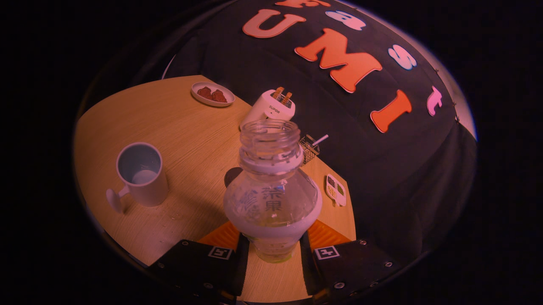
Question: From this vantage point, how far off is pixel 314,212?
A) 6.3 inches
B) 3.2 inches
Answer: B

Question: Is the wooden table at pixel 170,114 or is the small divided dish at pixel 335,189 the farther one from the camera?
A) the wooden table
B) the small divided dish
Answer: B

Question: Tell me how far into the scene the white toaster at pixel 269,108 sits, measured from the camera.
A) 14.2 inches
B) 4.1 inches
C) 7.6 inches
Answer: A

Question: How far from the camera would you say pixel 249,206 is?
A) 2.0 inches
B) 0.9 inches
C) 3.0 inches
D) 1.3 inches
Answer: C

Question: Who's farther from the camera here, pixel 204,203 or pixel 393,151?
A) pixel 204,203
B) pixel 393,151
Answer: B

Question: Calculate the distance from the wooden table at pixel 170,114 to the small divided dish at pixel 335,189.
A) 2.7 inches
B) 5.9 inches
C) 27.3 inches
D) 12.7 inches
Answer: C

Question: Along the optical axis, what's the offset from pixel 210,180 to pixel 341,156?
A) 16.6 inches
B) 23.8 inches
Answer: A

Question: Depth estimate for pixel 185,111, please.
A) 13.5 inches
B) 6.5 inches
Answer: A

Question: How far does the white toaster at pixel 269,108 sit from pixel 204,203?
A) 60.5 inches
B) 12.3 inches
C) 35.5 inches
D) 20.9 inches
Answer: B

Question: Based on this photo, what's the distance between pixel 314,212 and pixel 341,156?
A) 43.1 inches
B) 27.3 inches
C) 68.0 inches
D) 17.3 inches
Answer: B

